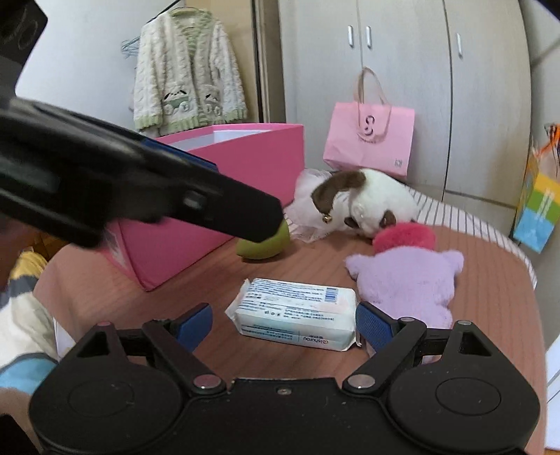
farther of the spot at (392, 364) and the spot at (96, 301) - the spot at (96, 301)
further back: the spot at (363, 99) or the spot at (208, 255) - the spot at (363, 99)
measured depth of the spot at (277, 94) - 1088 millimetres
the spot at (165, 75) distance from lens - 856 millimetres
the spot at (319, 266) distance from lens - 236 millimetres
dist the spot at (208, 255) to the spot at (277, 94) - 1108 millimetres
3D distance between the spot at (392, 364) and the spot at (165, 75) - 1229 millimetres
